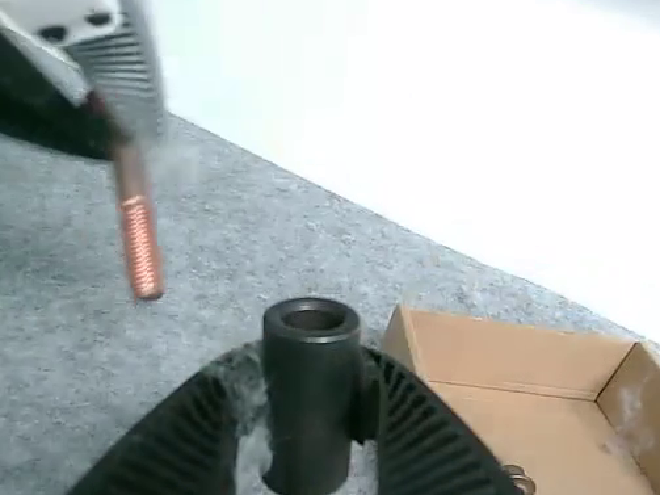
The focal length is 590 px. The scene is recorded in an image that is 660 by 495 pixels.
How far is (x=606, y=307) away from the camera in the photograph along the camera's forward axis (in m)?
0.461

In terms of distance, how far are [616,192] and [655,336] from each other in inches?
4.63

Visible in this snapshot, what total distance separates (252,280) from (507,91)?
23.7 cm

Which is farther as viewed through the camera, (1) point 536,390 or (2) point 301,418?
(1) point 536,390

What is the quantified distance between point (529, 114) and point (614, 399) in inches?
8.34

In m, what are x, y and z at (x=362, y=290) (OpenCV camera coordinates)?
(0.023, 0.030, 0.412)

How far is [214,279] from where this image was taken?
1.243 feet

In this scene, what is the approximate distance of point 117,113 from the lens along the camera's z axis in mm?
168

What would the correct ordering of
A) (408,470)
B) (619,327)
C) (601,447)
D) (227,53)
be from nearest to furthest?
(408,470), (601,447), (619,327), (227,53)

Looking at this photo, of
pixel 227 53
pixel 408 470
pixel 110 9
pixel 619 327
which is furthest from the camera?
pixel 227 53

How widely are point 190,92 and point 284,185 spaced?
0.480 ft

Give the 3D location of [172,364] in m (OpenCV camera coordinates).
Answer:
(-0.081, 0.060, 0.306)

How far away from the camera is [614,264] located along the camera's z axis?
44.8 cm

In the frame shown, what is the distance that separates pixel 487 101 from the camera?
45.2cm

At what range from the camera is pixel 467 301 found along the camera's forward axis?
43.3cm

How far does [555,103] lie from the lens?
16.94 inches

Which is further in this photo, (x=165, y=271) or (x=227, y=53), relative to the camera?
(x=227, y=53)

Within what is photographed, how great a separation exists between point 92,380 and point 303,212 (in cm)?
24.5

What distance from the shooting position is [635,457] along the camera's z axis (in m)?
0.323

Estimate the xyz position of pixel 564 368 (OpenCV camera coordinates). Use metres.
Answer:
(0.138, 0.071, 0.346)

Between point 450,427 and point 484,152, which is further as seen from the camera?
point 484,152

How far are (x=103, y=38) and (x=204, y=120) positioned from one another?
1.470 feet

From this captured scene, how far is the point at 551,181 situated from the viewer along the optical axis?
17.70 inches
